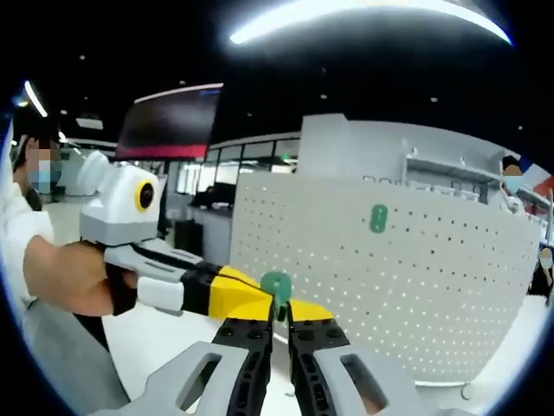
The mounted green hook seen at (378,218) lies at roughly 26 centimeters from the camera.
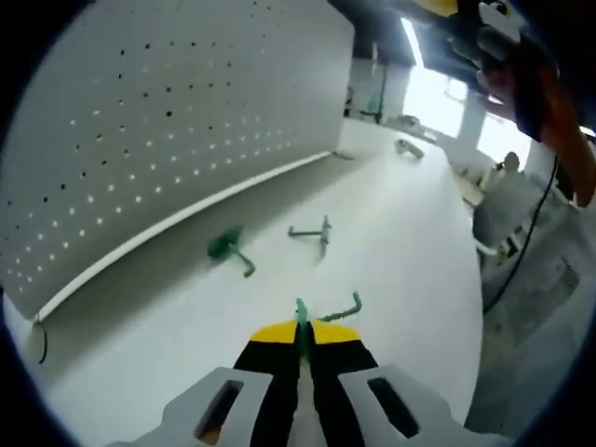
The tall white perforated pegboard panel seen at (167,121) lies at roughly 14 centimeters from the camera.
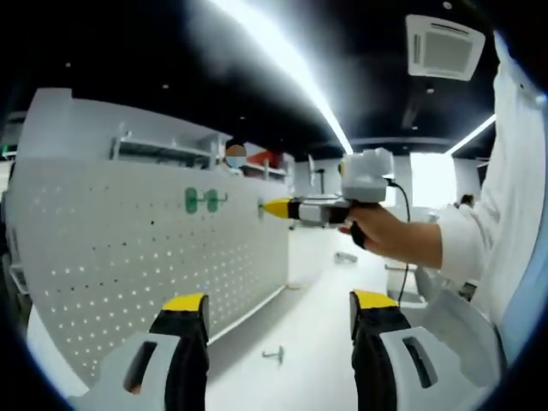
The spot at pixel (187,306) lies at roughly 8 centimeters from the camera.
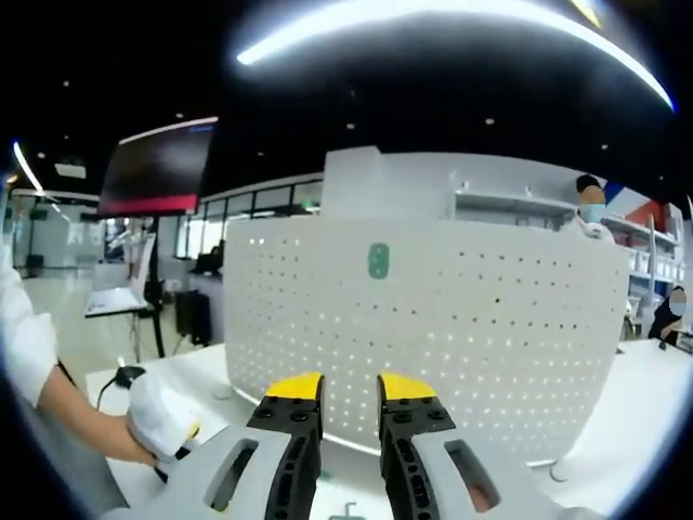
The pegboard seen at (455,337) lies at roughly 25 centimeters from the camera.
